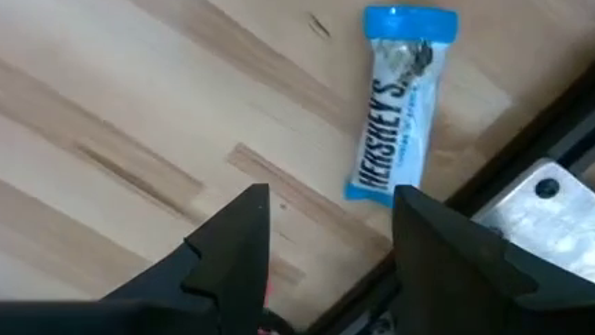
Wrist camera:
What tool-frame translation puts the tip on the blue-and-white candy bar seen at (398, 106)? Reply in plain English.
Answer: Travel 0.028 metres to the right, 0.004 metres up and 0.071 metres forward.
